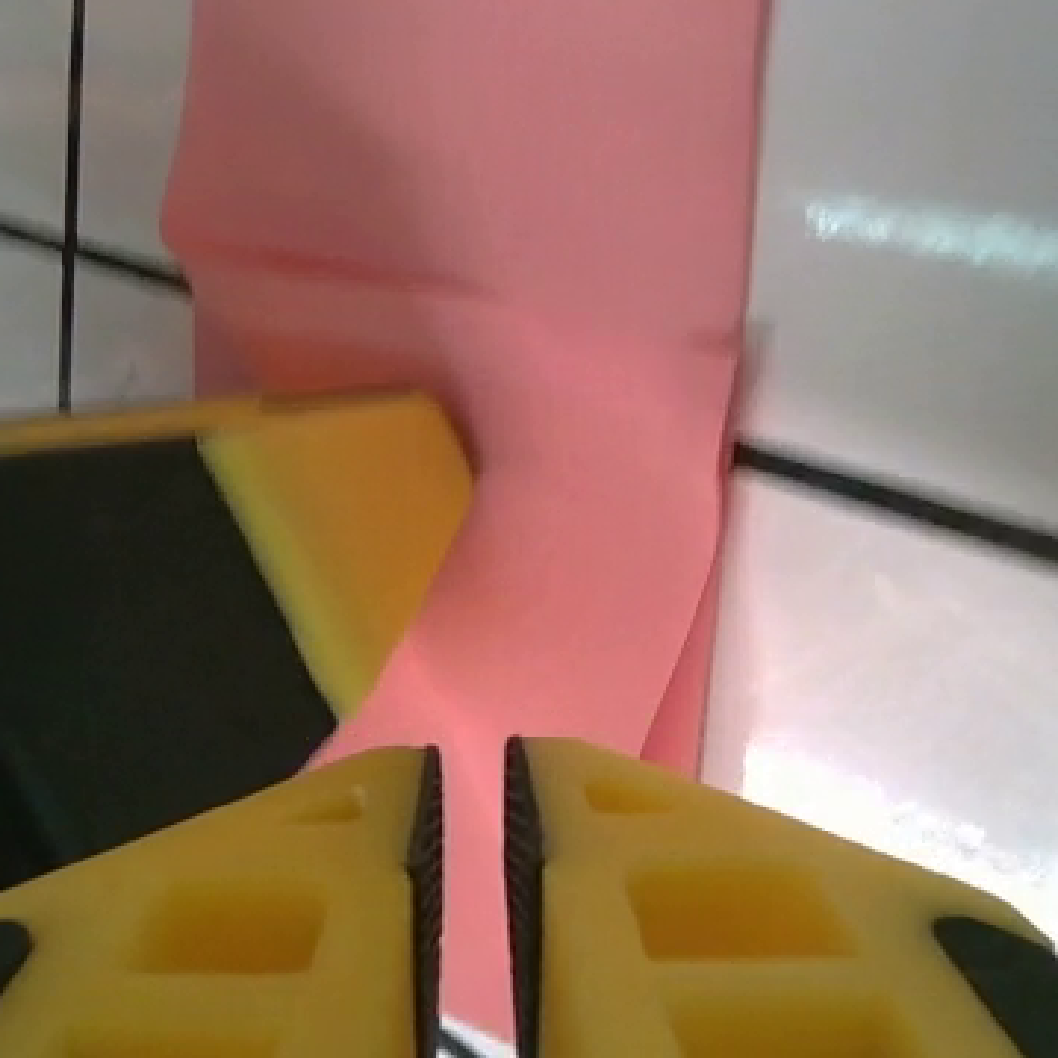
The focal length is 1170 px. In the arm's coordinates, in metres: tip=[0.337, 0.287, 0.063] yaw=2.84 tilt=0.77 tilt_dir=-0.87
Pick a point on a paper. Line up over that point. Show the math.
Paper: pixel (496, 95)
Where the gripper would land: (756, 644)
Offset right in the picture: about -0.033 m
Offset up in the picture: about 0.065 m
Picture right, in the arm's axes = (cos(yaw), sin(yaw)) = (cos(2.84), sin(2.84)) = (-0.955, 0.297)
Picture up, in the arm's axes = (-sin(yaw), cos(yaw)) = (-0.297, -0.955)
Move = offset right * picture right + offset up * picture up = -0.033 * (-0.955, 0.297) + 0.065 * (-0.297, -0.955) = (0.012, -0.072) m
New position = tip + move = (0.337, 0.287) + (0.012, -0.072) = (0.349, 0.215) m
Distance to move = sqrt(0.012^2 + (-0.072)^2) = 0.073 m
Lined up before the move (within 0.02 m)? 0.073 >= 0.02, so no
